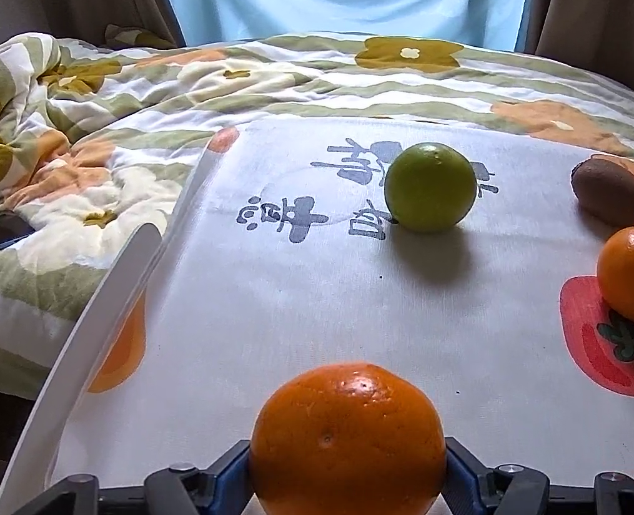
Measured point to point, the spot at pixel <289, 6> and the desk @ <356, 298> are one hundred fifty-three centimetres apart.
The orange @ <348, 461> lies at a distance from the spot at pixel <33, 369> of about fifty-eight centimetres.
The desk @ <356, 298> has a depth from the camera of twenty-three centimetres.
Weighing the orange @ <348, 461> against the spot at pixel <529, 296> for camera distance, the nearer is the orange @ <348, 461>.
The actual distance between the spot at pixel <207, 415> and the spot at pixel <529, 296> is close to seventeen centimetres.
